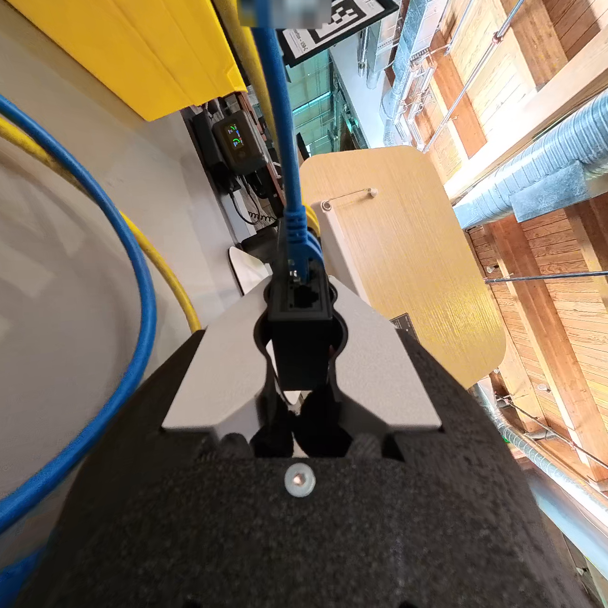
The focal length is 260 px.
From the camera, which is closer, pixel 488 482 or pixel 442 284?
pixel 488 482

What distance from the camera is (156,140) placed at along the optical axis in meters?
0.26

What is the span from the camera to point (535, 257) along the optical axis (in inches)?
138.46

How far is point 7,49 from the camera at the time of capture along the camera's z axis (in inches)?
5.20

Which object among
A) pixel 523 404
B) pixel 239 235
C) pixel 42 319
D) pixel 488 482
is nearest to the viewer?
pixel 488 482

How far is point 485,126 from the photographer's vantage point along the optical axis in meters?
3.44

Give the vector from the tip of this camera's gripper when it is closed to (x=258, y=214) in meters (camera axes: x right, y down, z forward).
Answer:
(-0.106, -0.196, 0.450)

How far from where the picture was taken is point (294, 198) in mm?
89

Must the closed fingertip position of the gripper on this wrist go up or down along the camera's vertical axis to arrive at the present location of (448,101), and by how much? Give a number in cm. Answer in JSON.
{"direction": "up", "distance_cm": 283.7}

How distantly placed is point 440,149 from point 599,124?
11.473 feet

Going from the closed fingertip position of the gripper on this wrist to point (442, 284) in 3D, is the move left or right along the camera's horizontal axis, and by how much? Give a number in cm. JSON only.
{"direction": "right", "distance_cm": 18.9}

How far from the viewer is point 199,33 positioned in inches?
7.24

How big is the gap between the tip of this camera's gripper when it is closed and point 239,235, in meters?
0.30

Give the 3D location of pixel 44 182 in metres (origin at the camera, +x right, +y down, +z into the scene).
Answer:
(-0.125, -0.059, 0.123)

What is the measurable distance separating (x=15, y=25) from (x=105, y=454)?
24.0cm

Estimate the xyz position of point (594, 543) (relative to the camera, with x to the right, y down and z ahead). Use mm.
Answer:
(3707, 3061, 3255)

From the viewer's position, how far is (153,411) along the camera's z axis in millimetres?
66

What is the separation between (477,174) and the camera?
313.1 cm

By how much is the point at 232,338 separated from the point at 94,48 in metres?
0.24

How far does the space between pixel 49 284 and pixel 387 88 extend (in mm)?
6389

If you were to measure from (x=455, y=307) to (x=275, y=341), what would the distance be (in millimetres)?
328

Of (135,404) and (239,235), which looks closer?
(135,404)

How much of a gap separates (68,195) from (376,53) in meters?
5.62

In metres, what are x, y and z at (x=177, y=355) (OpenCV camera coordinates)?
(-0.041, 0.017, 0.083)

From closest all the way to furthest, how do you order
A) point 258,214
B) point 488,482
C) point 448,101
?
point 488,482 < point 258,214 < point 448,101

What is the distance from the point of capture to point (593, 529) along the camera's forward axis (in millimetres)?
3394

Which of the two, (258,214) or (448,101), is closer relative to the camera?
(258,214)
